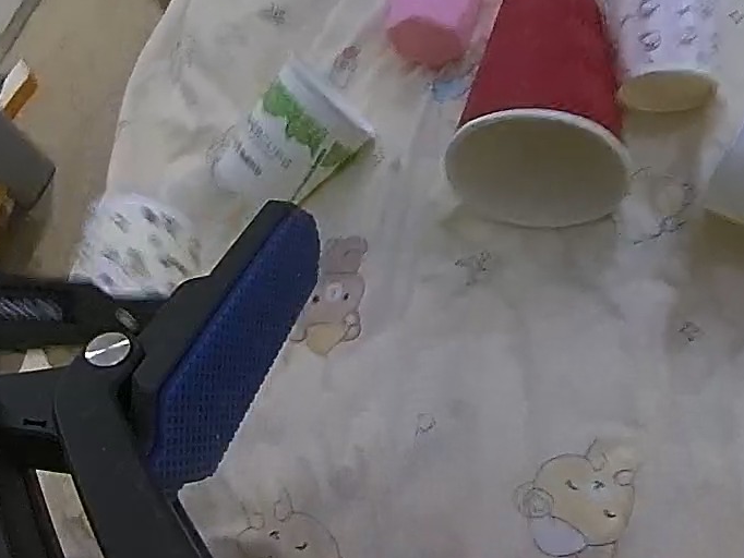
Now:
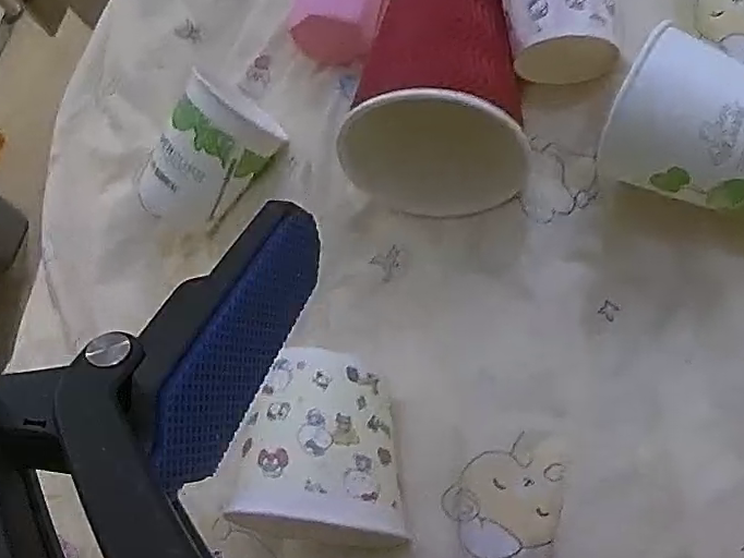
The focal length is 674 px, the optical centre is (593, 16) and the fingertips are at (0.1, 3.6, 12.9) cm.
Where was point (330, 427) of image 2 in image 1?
[403, 421]
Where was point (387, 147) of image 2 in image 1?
[497, 159]
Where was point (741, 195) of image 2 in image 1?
out of view
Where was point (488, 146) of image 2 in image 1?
[594, 168]
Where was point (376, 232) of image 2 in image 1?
[465, 236]
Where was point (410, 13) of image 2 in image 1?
[523, 31]
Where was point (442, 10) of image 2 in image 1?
[557, 33]
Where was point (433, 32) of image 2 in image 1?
[549, 54]
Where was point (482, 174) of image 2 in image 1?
[581, 193]
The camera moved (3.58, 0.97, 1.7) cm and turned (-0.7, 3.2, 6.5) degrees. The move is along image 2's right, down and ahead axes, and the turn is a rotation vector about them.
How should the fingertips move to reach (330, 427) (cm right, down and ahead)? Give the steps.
Same point in image 1: (403, 421)
Lens distortion: too large to triangulate
Estimated depth ≈ 20.3 cm
Right of the camera ≈ -9.8 cm
Down from the camera ≈ 15.4 cm
From the fingertips = (right, down, depth) - fingertips = (-9.8, 15.4, 20.3) - (0.1, 3.6, 12.9) = (-9.9, 11.8, 7.4) cm
Between the fingers? no
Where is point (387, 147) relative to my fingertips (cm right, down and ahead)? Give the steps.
Same point in image 1: (497, 159)
Lens distortion: too large to triangulate
Estimated depth ≈ 27.9 cm
Right of the camera ≈ -8.9 cm
Down from the camera ≈ 5.7 cm
From the fingertips = (right, down, depth) - fingertips = (-8.9, 5.7, 27.9) - (0.1, 3.6, 12.9) = (-9.0, 2.1, 15.0) cm
Between the fingers? no
